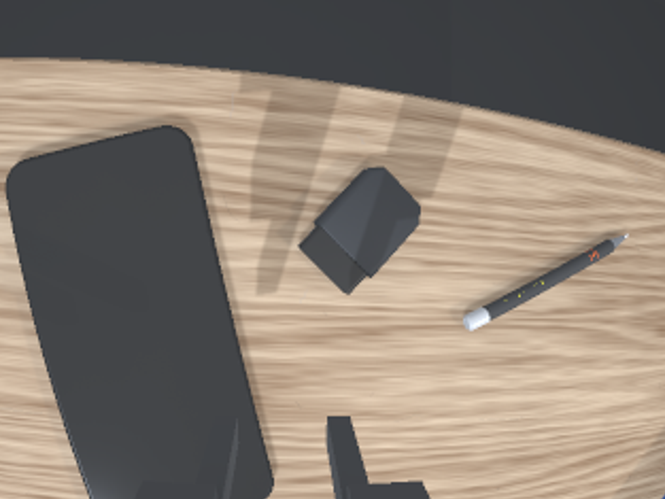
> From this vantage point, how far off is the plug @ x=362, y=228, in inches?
8.5 inches
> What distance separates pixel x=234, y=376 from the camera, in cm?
20.3 centimeters
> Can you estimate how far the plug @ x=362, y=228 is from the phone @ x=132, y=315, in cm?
9.6 centimeters
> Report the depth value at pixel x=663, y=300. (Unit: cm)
27.7 centimeters
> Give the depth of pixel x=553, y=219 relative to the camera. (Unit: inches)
10.0 inches
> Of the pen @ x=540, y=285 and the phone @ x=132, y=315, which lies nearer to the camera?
the phone
